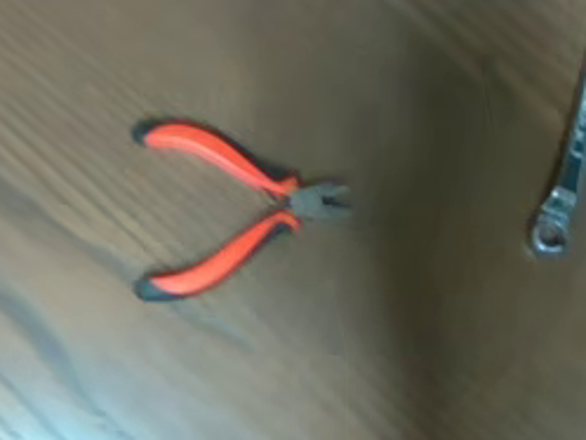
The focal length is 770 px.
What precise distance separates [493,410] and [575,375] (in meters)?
0.045

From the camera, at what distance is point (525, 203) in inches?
15.29

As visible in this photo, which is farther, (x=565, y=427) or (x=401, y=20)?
(x=401, y=20)

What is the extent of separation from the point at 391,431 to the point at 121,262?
0.488 feet

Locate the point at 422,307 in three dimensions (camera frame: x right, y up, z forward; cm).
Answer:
(6.2, -4.1, 37.3)

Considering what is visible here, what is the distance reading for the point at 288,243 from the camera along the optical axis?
1.219 ft

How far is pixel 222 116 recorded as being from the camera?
1.244 ft

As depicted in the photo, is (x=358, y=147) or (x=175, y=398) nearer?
(x=175, y=398)

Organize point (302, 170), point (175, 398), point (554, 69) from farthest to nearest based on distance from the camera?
point (554, 69) → point (302, 170) → point (175, 398)

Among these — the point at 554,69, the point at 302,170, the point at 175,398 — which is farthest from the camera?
the point at 554,69

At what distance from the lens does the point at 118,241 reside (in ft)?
1.190

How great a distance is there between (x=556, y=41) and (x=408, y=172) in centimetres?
11.1

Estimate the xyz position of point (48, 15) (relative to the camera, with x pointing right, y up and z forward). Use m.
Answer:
(-0.124, 0.104, 0.378)

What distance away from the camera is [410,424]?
1.192 ft

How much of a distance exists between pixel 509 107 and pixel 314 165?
107 millimetres

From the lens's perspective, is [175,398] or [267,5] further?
[267,5]

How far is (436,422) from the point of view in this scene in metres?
0.365

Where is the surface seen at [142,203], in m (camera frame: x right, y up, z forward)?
(-0.073, 0.008, 0.367)

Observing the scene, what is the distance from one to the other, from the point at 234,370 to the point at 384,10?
19.9 cm

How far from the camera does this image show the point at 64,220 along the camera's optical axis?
36.2 centimetres

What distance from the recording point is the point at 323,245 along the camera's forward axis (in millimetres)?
373

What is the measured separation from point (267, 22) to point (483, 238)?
15.5 cm

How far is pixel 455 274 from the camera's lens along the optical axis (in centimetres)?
37.8
